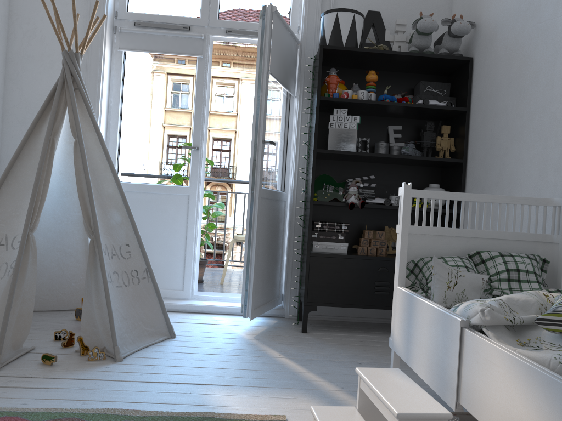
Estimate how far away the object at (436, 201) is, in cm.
302.1
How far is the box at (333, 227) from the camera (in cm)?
301.7
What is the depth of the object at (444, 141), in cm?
300.3
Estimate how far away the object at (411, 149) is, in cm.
300.3
